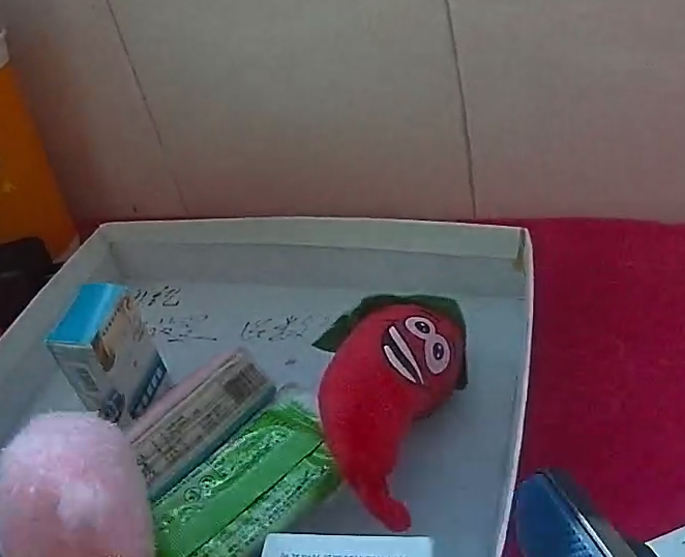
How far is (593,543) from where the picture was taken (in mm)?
87

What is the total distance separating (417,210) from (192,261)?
13.9cm

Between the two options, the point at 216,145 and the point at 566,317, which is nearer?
the point at 566,317

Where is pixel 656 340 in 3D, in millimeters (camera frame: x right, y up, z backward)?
(150, -28, -277)

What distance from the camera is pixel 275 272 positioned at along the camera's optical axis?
0.35 m

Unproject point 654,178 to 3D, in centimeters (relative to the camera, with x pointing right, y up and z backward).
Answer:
(17.9, 5.7, -33.1)

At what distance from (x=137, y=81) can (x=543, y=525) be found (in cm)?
36.2

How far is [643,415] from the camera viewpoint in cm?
24.7

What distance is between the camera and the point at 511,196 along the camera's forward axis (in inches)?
14.36

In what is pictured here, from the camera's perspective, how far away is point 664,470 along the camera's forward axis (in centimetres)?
22.4

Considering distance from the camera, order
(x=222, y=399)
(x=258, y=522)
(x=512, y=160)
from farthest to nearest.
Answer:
1. (x=512, y=160)
2. (x=222, y=399)
3. (x=258, y=522)

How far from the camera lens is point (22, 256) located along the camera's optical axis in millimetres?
367

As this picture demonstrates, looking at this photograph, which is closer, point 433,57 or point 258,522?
point 258,522

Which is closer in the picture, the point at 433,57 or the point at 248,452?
the point at 248,452

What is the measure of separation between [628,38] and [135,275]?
0.32m

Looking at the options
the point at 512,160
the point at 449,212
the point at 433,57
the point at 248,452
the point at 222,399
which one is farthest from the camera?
the point at 449,212

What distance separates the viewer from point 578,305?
0.30m

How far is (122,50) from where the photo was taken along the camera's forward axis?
364 mm

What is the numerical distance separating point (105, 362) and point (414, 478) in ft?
0.44

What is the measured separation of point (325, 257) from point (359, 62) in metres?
0.11

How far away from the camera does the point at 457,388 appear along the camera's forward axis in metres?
0.26

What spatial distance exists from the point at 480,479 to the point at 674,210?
0.689ft

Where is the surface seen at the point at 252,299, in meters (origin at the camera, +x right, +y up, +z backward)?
(-0.049, -0.012, -0.350)
